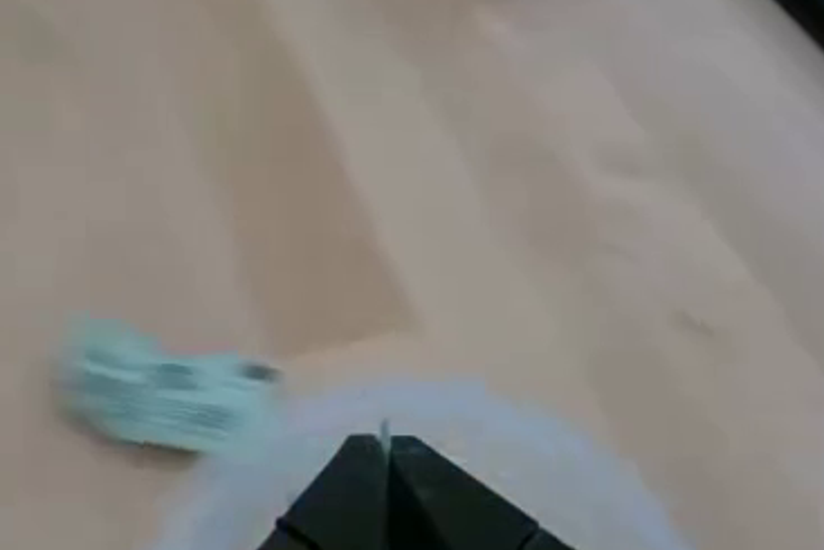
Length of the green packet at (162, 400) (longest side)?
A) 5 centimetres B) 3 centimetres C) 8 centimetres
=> A
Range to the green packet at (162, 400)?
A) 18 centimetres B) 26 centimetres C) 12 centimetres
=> A
